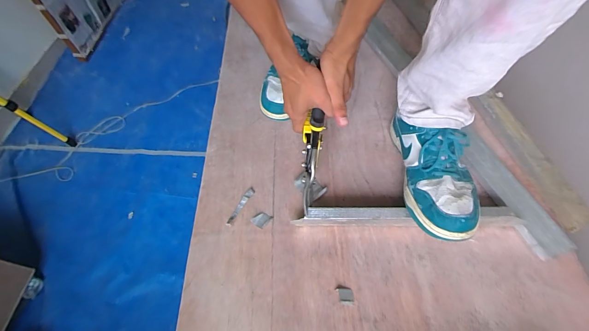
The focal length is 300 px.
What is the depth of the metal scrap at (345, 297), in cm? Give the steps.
Edge pixels: (336, 289), (353, 303)
Real size: about 3.3 cm
Size in pixels = sqrt((353 - 336)^2 + (303 - 289)^2) = 22 px
Depth = focal length * real size / size in pixels = 300 * 3.3 / 22 = 45.0 cm
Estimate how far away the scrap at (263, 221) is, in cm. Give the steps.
Edge pixels: (255, 225), (267, 213)
Real size: about 2.9 cm
Size in pixels = sqrt((267 - 255)^2 + (225 - 213)^2) = 17 px
Depth = focal length * real size / size in pixels = 300 * 2.9 / 17 = 51.2 cm
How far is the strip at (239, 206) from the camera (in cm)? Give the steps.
Edge pixels: (253, 188), (226, 225)
Real size: about 7.9 cm
Size in pixels = sqrt((253 - 226)^2 + (225 - 188)^2) = 46 px
Depth = focal length * real size / size in pixels = 300 * 7.9 / 46 = 51.5 cm
